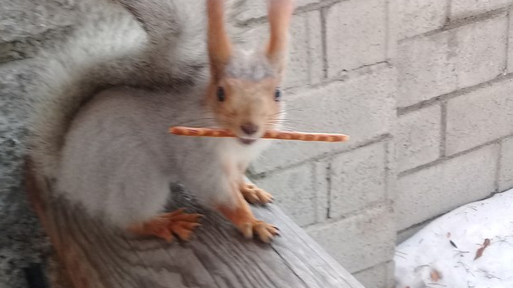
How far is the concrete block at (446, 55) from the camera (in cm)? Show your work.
Edges: (398, 76), (507, 45)
True span ≈ 32.4 cm
Span in the image = √((507 - 398)² + (76 - 45)²) = 113 px
Focal length ≈ 760 px
Depth = focal length · true span / span in the image = 760 · 32.4 / 113 = 217.9 cm
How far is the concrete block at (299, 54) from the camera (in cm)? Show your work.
Edges: (295, 13), (295, 94)
True span ≈ 18.1 cm
Span in the image = 94 - 13 = 81 px
Depth = focal length · true span / span in the image = 760 · 18.1 / 81 = 169.8 cm
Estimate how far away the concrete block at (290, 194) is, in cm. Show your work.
Edges: (253, 178), (326, 178)
True span ≈ 17.9 cm
Span in the image = 326 - 253 = 73 px
Depth = focal length · true span / span in the image = 760 · 17.9 / 73 = 186.4 cm
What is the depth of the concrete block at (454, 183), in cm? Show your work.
Edges: (396, 206), (497, 167)
True span ≈ 33.9 cm
Span in the image = √((497 - 396)² + (206 - 167)²) = 108 px
Depth = focal length · true span / span in the image = 760 · 33.9 / 108 = 238.6 cm
